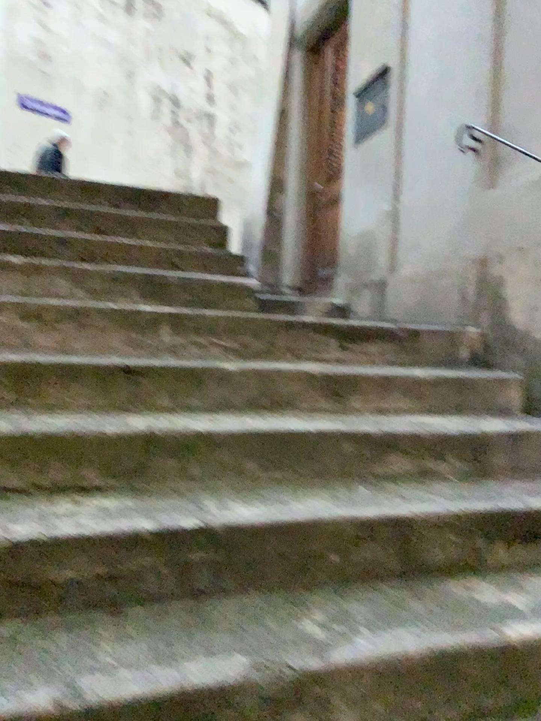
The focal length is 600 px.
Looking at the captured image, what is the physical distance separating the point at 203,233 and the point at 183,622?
7.36 feet

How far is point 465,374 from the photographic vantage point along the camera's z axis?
224cm

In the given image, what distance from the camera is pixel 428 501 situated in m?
1.65

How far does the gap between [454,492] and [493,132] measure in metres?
1.61

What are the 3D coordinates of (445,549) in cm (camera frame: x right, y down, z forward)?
(43, 48, 148)

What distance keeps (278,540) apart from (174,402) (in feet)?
1.75

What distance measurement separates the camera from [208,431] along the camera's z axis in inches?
66.8

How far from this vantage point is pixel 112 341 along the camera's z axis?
193 cm

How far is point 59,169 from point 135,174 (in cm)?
46

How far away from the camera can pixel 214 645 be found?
1.10 meters

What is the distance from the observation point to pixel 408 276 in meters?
3.19

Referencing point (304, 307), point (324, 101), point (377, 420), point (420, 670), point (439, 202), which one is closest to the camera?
point (420, 670)

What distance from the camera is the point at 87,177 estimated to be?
10.9 ft

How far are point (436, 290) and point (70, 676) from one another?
91.3 inches

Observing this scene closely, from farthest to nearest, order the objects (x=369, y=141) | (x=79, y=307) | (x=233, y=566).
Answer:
(x=369, y=141), (x=79, y=307), (x=233, y=566)

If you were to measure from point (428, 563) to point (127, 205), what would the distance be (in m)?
2.29

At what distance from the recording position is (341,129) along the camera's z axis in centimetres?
390

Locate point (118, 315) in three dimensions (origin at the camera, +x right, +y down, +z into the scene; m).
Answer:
(-0.53, -0.13, 2.10)

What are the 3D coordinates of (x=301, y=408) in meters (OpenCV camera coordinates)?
(0.10, 0.17, 1.88)

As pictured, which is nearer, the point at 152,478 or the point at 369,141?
the point at 152,478

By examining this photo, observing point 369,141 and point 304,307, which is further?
point 369,141

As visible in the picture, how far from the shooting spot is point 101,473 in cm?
154

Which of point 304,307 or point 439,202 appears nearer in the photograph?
point 304,307
